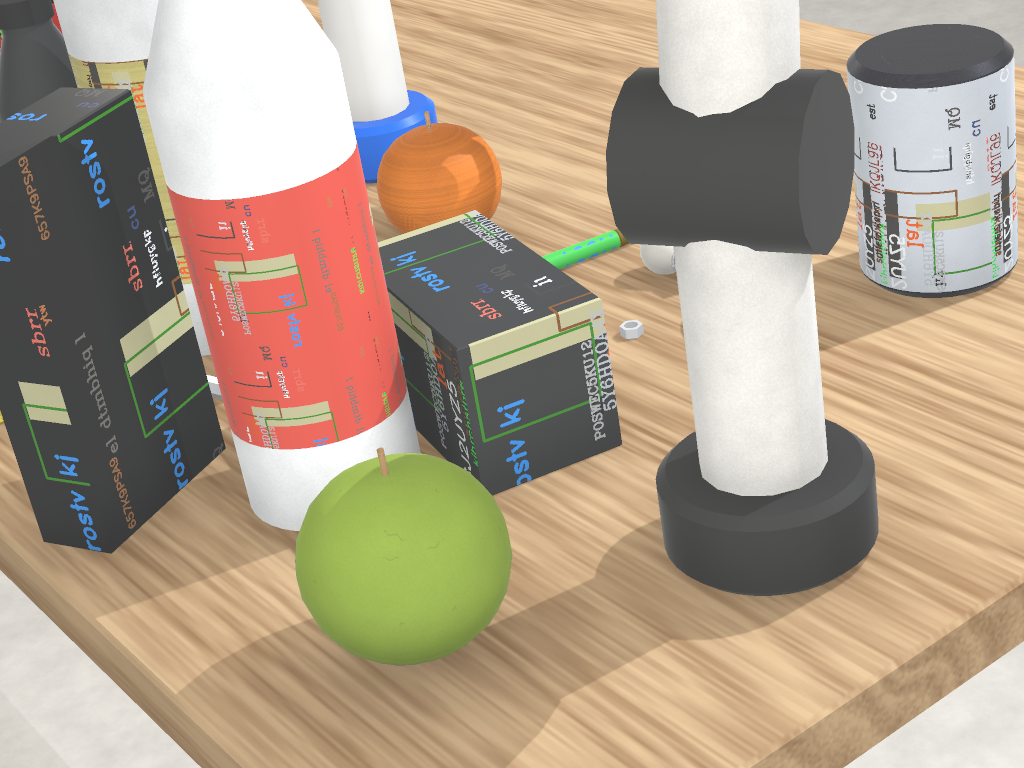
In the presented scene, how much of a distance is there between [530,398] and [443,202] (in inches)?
9.23

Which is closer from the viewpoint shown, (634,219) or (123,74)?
(634,219)

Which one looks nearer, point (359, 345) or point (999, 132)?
point (359, 345)

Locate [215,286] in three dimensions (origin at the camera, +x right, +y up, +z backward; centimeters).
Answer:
(-11.5, 3.8, -70.5)

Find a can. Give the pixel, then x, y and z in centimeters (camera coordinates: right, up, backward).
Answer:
(935,159), at (18.9, 10.0, -80.9)

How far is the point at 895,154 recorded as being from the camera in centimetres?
81.6

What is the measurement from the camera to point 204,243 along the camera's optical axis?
0.697m

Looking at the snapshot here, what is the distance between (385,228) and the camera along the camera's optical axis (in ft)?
3.344

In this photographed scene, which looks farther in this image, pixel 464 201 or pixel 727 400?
pixel 464 201

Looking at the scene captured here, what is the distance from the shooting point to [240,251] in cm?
69.1

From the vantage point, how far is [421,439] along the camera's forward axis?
31.69 inches

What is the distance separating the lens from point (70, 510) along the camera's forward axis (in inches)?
29.80

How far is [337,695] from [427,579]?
0.065m

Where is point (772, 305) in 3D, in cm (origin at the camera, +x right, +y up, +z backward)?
(8.9, 2.7, -62.4)

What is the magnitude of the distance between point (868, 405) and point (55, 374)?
0.336 metres

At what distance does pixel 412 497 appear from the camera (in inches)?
24.78

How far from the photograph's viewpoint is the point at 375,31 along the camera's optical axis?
1.052 m

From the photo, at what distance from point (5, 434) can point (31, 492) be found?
11.7cm
